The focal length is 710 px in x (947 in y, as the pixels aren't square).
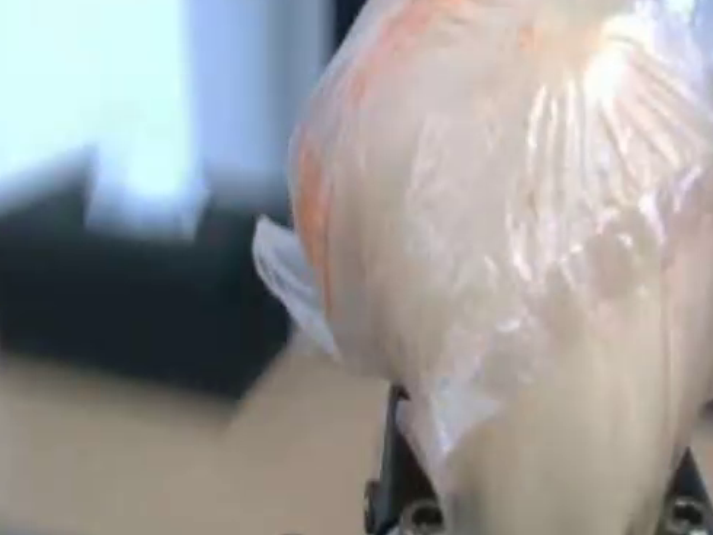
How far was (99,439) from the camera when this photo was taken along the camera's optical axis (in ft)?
1.972

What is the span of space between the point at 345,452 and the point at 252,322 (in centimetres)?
11.7

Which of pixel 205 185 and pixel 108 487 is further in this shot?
pixel 205 185

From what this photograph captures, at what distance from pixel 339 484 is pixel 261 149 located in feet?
1.156

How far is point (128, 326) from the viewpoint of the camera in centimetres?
60.5

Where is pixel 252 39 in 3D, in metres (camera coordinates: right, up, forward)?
(-0.103, 0.173, 0.773)

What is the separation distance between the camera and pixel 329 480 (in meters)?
0.554

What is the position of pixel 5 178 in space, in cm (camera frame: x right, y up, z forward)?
(-30.6, 5.6, 67.9)

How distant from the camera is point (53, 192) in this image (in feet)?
2.160

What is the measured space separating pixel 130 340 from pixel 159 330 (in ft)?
0.086

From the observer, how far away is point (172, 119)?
0.658 meters

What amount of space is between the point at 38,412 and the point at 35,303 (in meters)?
0.072

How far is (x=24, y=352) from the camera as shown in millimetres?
659

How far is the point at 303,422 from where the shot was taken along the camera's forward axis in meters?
0.626

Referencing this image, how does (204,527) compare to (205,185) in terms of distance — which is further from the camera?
(205,185)

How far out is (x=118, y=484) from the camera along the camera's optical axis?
548mm

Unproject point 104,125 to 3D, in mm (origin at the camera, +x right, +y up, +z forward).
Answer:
(-208, 86, 638)

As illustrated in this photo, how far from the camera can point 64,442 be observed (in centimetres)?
59.5

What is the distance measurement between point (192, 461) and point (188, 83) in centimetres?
25.8

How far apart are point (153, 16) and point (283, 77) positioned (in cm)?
23.4
